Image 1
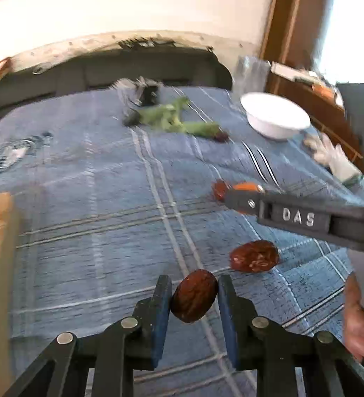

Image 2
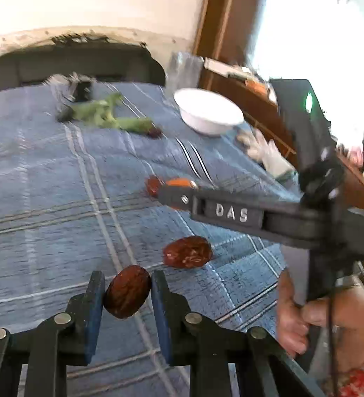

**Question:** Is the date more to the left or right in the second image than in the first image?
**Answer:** left

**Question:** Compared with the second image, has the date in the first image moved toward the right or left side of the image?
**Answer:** right

